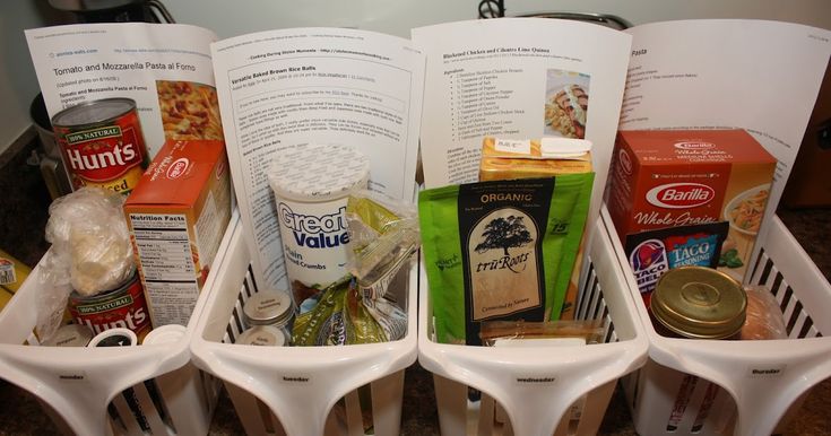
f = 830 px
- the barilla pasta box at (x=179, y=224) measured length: 18.1 centimetres
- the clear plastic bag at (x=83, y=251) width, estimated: 9.2 centimetres
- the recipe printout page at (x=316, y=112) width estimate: 22.6 centimetres
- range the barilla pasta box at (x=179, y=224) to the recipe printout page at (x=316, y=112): 18.2 centimetres
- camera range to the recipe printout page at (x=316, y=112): 85.0 centimetres
